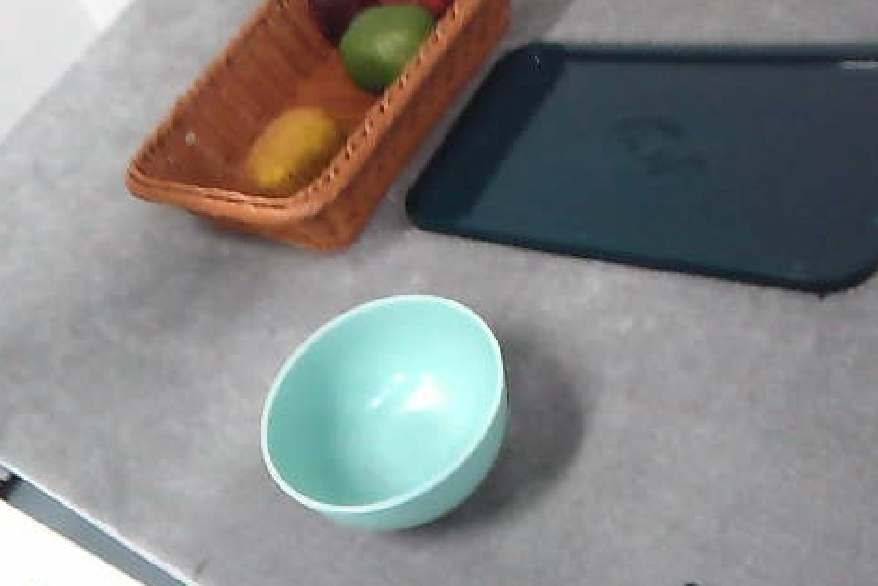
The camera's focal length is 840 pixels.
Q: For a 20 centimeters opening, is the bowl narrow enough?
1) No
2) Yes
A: 2
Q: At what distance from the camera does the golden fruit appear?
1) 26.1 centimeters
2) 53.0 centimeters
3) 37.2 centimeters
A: 2
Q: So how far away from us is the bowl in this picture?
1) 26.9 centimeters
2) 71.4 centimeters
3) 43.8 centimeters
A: 3
